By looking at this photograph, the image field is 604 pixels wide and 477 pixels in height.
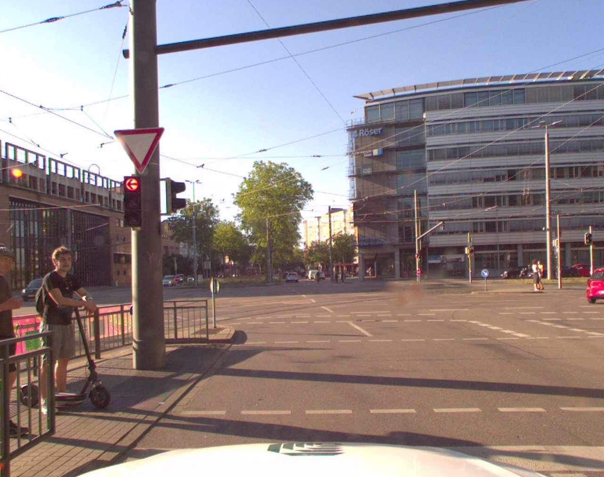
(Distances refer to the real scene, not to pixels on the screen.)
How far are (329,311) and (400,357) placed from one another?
9.56m

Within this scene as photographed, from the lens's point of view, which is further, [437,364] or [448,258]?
[448,258]

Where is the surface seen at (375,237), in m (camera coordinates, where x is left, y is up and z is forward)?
(-10.07, 0.06, 62.57)

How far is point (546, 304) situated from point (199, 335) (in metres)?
14.3

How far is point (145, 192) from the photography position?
7598mm

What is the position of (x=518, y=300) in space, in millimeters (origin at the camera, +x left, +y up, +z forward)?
(-9772, -2769, 20449)

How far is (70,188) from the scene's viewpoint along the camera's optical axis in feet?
252

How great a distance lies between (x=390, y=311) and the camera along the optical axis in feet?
55.0

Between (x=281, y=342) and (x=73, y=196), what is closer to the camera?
(x=281, y=342)

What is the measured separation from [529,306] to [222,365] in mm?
14250

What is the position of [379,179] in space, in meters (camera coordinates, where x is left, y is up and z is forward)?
(-10.76, 8.03, 64.30)

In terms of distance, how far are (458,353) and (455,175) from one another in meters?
55.7

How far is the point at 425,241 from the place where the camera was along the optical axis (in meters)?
60.7

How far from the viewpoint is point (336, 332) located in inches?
453

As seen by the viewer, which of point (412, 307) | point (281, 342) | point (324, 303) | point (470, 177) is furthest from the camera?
point (470, 177)

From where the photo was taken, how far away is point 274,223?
6586cm

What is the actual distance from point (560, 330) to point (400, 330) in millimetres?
3874

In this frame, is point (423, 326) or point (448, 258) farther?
point (448, 258)

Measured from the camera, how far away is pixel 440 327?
12.1 meters

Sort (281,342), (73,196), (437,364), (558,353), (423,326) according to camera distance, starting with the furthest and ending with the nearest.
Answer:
(73,196) > (423,326) > (281,342) > (558,353) > (437,364)

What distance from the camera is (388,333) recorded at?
11083 millimetres

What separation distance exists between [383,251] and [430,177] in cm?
1149

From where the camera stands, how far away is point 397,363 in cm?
743
